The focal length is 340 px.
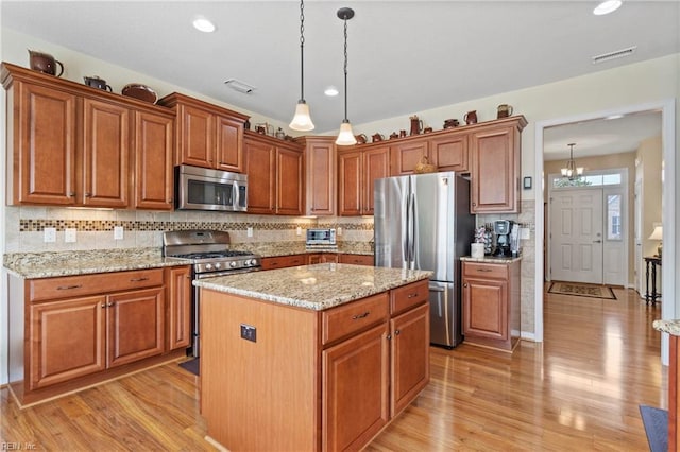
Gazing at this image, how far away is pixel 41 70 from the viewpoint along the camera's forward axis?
8.19ft

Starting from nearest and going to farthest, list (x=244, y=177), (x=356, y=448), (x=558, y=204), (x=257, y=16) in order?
(x=356, y=448) → (x=257, y=16) → (x=244, y=177) → (x=558, y=204)

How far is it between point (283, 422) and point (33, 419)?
1.80m

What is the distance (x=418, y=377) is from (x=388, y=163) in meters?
2.80

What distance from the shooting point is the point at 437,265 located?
3484mm

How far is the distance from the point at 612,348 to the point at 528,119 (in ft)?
8.21

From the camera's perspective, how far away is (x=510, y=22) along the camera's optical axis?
2512mm

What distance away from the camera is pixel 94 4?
232 centimetres

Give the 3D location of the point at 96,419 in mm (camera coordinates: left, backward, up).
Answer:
(1541, -2121, -1226)

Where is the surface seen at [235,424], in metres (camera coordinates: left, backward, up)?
(0.54, -1.73, -1.03)

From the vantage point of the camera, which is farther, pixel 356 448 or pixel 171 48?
pixel 171 48

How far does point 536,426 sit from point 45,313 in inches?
128

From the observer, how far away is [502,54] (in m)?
2.98

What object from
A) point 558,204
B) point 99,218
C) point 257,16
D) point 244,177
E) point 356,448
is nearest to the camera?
point 356,448

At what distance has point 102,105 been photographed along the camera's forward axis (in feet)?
9.15

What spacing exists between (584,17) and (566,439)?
2.85 m

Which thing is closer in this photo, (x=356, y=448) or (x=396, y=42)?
(x=356, y=448)

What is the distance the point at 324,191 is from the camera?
4.76 metres

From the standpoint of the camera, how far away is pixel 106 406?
2.27m

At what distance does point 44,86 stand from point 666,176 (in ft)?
17.1

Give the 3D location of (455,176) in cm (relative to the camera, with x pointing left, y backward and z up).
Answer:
(-117, -341, 50)

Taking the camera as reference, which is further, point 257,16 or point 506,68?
point 506,68

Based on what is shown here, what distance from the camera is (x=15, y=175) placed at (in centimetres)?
238
